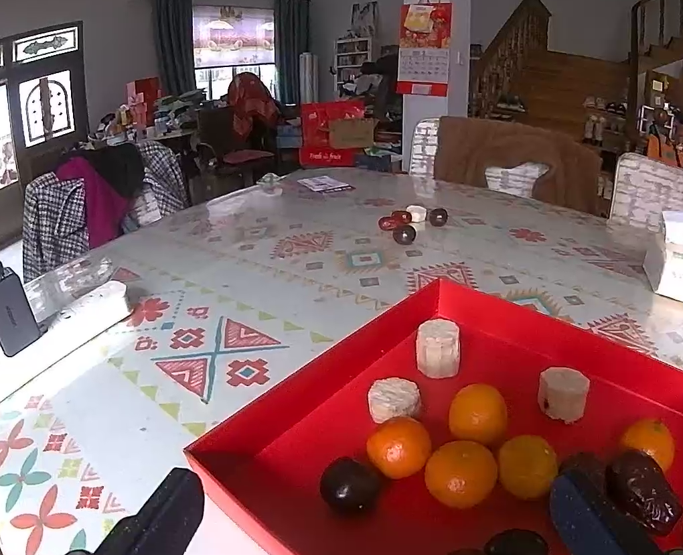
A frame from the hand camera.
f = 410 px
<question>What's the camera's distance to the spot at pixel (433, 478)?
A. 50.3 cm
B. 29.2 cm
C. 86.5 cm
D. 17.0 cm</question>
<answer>D.</answer>
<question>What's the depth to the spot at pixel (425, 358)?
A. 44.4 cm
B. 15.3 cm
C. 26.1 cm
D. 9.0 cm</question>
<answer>C.</answer>
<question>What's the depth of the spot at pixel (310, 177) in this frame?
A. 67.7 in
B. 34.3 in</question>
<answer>B.</answer>
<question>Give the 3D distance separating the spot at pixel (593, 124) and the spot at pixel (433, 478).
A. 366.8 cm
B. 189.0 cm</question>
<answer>A.</answer>
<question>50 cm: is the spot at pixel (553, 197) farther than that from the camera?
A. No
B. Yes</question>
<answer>B.</answer>
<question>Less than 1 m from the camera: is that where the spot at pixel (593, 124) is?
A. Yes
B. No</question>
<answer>B.</answer>
